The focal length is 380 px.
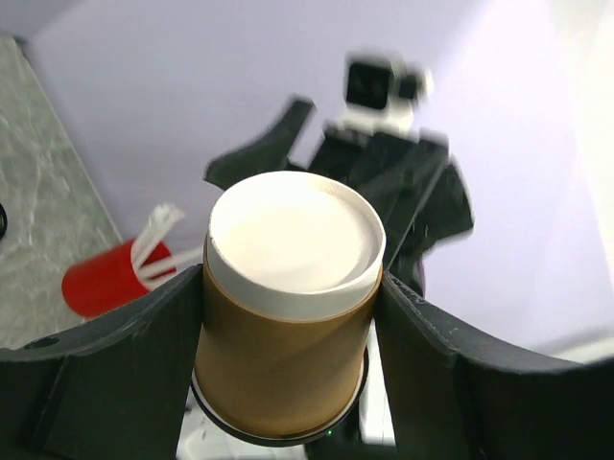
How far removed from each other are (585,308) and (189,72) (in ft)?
3.04

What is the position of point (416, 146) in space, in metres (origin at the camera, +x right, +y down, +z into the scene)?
(0.077, -0.060, 0.261)

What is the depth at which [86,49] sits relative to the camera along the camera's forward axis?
2.396ft

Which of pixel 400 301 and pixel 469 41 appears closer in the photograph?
pixel 400 301

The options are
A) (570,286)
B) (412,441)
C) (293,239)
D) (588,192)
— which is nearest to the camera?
(412,441)

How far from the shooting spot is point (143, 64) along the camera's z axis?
2.341 ft

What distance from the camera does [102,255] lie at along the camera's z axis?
630 millimetres

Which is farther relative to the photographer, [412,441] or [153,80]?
[153,80]

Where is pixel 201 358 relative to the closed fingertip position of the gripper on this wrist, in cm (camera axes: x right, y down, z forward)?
(-3.7, 3.4, 0.4)

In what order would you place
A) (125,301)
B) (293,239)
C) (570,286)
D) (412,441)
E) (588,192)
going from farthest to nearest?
(570,286) → (588,192) → (125,301) → (293,239) → (412,441)

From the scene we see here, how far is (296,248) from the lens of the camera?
0.429ft

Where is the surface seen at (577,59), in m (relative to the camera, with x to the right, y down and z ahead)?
(0.459, -0.292, 0.628)

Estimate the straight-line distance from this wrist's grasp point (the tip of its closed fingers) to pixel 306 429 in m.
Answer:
0.07

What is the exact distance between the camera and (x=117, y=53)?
0.72 m

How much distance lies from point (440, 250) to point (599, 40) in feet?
1.45

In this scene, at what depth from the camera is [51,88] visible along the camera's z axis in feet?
2.49

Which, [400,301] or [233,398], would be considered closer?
[400,301]

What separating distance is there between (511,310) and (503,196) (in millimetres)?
258

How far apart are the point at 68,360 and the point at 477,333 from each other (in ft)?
0.27

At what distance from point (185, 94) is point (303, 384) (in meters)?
0.69

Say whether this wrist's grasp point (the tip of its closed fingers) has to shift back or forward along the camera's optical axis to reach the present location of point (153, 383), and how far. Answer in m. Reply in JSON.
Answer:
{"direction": "back", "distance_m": 0.055}

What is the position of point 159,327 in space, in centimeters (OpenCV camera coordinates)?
(-3.8, 2.5, 9.8)

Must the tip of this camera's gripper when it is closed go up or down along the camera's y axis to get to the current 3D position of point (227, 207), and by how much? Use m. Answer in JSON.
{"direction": "up", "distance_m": 0.027}

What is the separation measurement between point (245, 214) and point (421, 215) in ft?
0.80

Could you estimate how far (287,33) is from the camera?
646 mm

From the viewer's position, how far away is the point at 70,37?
28.76 inches

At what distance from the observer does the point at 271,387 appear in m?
0.14
